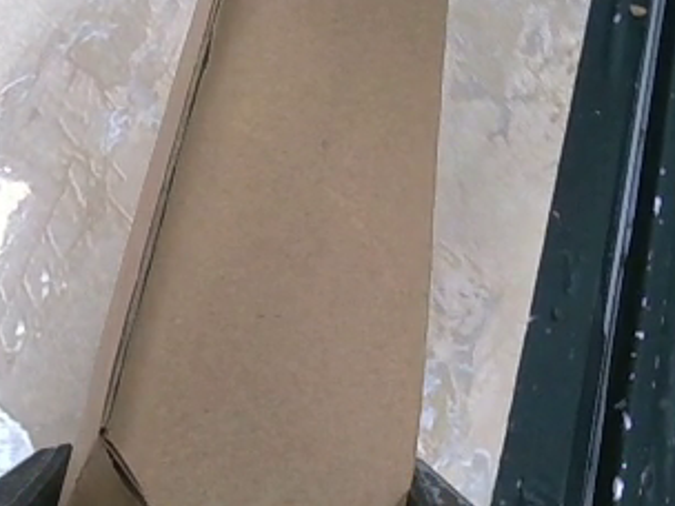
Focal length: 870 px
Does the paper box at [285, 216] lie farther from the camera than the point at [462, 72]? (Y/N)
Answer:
N
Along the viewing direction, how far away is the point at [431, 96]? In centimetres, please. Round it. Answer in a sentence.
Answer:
In this image, the depth of the point at [431, 96] is roughly 17 centimetres.
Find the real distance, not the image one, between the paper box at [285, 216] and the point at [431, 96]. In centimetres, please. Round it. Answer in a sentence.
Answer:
The direct distance between the paper box at [285, 216] and the point at [431, 96] works out to 4 centimetres.
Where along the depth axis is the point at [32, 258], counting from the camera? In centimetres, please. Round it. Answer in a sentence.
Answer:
Relative to the camera, the point at [32, 258] sits at a depth of 24 centimetres.
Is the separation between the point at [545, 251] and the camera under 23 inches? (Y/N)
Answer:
Y
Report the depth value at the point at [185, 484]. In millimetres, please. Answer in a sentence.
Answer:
Along the camera's viewing axis, the point at [185, 484] is 120 millimetres out.
